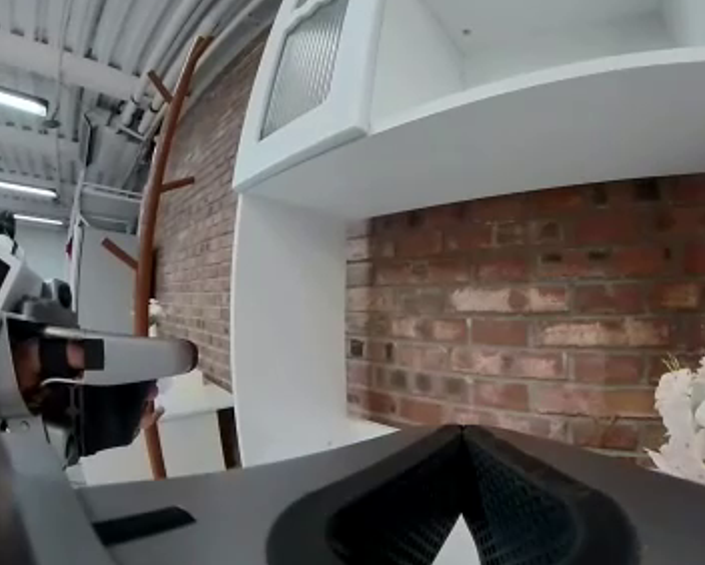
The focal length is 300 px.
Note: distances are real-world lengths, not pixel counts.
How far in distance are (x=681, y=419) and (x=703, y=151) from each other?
31.3 centimetres

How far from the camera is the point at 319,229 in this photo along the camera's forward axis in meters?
0.628

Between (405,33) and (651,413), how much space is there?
67.8 cm

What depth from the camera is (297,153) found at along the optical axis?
1.225 ft

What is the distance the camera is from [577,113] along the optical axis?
7.77 inches

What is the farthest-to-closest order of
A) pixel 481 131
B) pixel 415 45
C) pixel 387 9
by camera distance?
1. pixel 415 45
2. pixel 387 9
3. pixel 481 131

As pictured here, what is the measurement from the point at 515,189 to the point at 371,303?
409 millimetres

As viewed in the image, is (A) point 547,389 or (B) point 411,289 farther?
(B) point 411,289

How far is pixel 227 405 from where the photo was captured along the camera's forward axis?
39.69 inches

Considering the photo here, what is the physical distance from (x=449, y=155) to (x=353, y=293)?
0.463 m

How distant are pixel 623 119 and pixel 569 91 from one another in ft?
0.234

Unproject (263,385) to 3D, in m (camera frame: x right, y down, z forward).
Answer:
(-0.157, 0.172, 0.529)

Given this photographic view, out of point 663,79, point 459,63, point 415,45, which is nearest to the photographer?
point 663,79

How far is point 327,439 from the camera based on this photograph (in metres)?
0.605

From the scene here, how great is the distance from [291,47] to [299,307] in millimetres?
459

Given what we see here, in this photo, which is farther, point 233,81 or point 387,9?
point 233,81

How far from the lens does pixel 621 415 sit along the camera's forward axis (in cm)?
31.5

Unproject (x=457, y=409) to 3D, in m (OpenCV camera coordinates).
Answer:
(0.187, 0.246, 0.529)

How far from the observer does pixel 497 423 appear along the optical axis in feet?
1.535

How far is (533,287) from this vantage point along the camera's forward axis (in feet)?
1.431

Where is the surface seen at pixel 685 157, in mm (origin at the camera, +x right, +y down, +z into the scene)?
(361, -153, 191)

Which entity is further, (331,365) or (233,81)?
(233,81)

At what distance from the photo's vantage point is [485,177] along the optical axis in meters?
0.372
